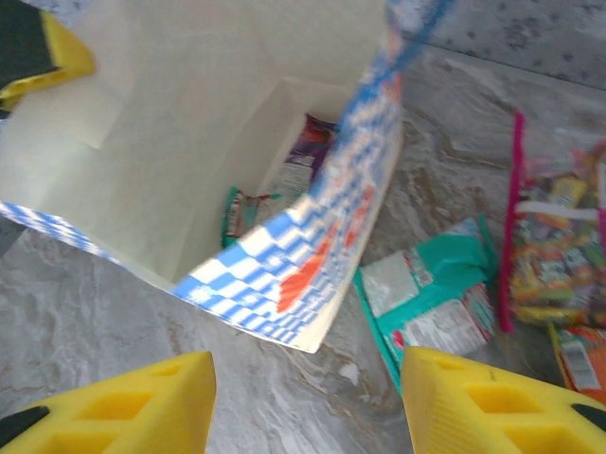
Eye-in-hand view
Question: Relative to the claw's center line in the wrist camera, how far up or down is the bag seen at (171, 113)? No need to be exact. Write numbers in words.
Answer: Up two centimetres

Question: Relative to my fingertips, how far to the side is the teal-white packet seen at (426, 294)? No need to be exact. Write numbers in words.
Answer: Right eleven centimetres

Question: The bag seen at (171, 113): still ahead of the fingertips after they advance 64 centimetres in the direction they face? (yes/no)
Answer: No

Question: How far away is the purple-white packet seen at (308, 144) from the hand's fingertips? No need to be exact. Write numbers in words.
Answer: Forty centimetres

Question: Need the left-right offset of the bag seen at (171, 113) wrt the fingertips. No need to be exact. Write numbers in words.
Answer: Left twelve centimetres

Question: Give me the range from the camera to the teal-white packet seen at (426, 294). No need to be exact. Write numbers in words.
Answer: Thirty-four centimetres

